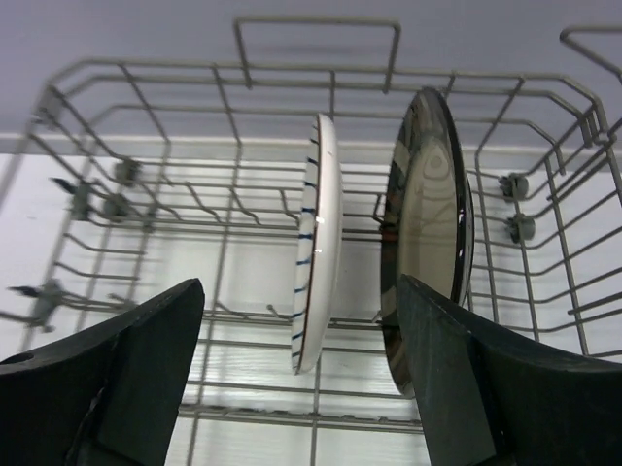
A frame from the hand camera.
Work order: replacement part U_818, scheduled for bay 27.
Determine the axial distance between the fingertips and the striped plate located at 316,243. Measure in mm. Approx. 51 millimeters
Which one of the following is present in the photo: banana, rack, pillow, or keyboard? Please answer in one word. Rack
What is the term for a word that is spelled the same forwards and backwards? A word that is spelled the same in both directions is called a palindrome.
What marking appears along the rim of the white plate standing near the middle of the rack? Short dark dashes run along the rim of the plate.
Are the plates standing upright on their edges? Yes, they are upright.
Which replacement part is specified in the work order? Part U_818
